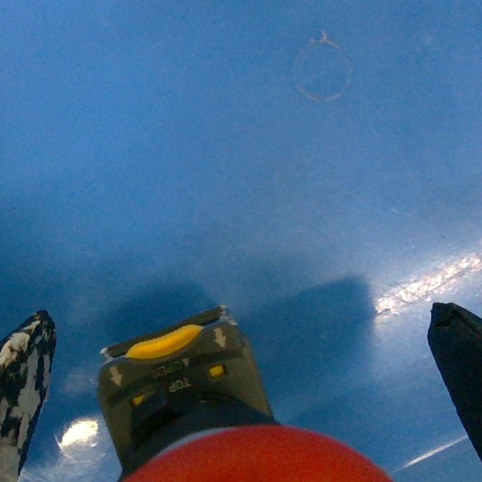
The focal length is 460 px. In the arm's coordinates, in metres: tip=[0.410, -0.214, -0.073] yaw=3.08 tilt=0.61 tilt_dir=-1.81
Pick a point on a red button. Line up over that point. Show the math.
Red button: at (256, 456)
Spot straight below the gripper: (246, 327)
Offset right in the image ~ -0.007 m, after correcting for the viewing angle (in raw pixels, the point is right of the landing spot)
Offset up in the image ~ -0.009 m
Image right, in the arm's axes = (cos(yaw), sin(yaw)) = (cos(3.08), sin(3.08)) = (-0.998, 0.062)
Image up, in the arm's axes = (-sin(yaw), cos(yaw)) = (-0.062, -0.998)
Move = offset right * image right + offset up * image up = -0.007 * (-0.998, 0.062) + (-0.009) * (-0.062, -0.998) = (0.008, 0.009) m
Goal = tip + move = (0.410, -0.214) + (0.008, 0.009) = (0.418, -0.205) m
Distance to move = sqrt(0.008**2 + 0.009**2) = 0.012 m
Lined up to begin with (within 0.02 m)? 0.012 < 0.02, so yes
